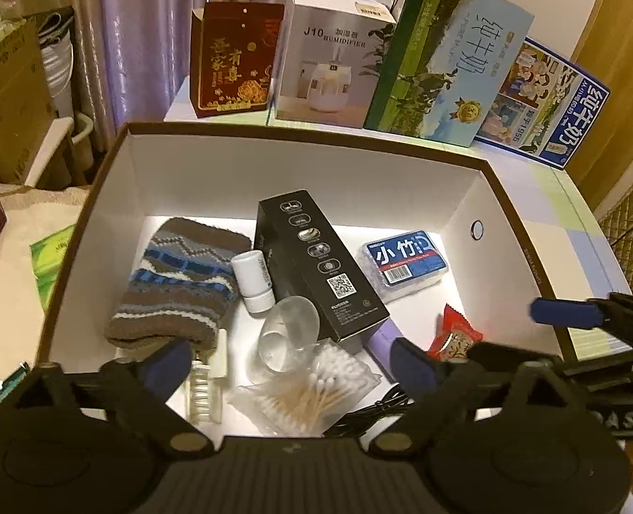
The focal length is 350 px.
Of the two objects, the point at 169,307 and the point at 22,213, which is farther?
the point at 22,213

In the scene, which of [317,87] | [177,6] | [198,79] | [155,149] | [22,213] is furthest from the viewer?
[177,6]

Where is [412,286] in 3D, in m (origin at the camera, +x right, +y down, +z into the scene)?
(0.092, 0.028, 0.325)

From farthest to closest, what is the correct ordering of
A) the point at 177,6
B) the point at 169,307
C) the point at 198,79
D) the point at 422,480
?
the point at 177,6 > the point at 198,79 > the point at 169,307 > the point at 422,480

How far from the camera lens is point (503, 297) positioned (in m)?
0.29

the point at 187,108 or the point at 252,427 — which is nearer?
the point at 252,427

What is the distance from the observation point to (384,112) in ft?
1.59

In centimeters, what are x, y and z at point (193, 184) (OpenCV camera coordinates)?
(-11.3, -6.7, 30.3)

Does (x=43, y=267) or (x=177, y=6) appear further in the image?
(x=177, y=6)

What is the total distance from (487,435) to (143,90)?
5.257ft

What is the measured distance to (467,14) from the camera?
0.35 m

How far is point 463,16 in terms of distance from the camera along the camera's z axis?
0.35 metres

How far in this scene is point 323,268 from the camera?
242 millimetres

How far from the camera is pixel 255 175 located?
0.999ft

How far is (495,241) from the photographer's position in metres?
0.30

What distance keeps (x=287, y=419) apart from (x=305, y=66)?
410mm

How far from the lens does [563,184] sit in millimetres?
584

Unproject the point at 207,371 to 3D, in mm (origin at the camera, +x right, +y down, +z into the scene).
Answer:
(-72, 77, 217)

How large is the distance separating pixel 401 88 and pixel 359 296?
356 mm

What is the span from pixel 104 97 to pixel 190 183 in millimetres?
1315

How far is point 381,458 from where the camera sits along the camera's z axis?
5.8cm

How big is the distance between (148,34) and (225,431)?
1435 mm

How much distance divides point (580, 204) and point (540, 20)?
0.45 meters
